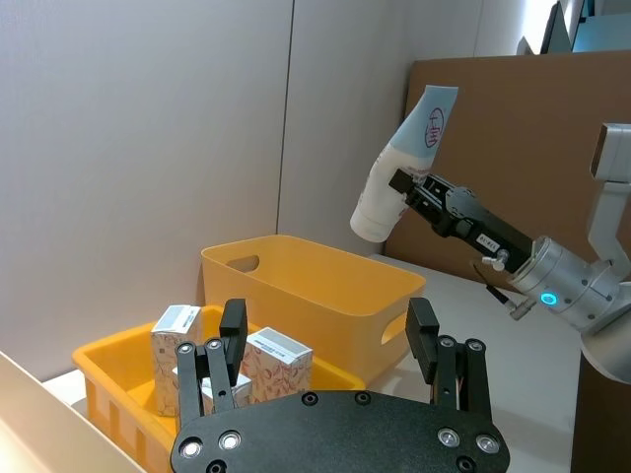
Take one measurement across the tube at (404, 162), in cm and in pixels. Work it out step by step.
Real size: about 18.0 cm
Edges: (359, 236), (451, 86)
Size in the image = sqrt((451 - 359)^2 + (236 - 86)^2) = 176 px
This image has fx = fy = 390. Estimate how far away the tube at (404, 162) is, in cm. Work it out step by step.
Depth = focal length * real size / size in the image = 390 * 18.0 / 176 = 39.9 cm
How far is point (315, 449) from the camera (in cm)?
12.1
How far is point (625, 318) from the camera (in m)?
0.339
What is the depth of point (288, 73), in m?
0.647
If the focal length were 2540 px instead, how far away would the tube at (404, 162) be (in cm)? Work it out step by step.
Depth = focal length * real size / size in the image = 2540 * 18.0 / 176 = 259.8 cm
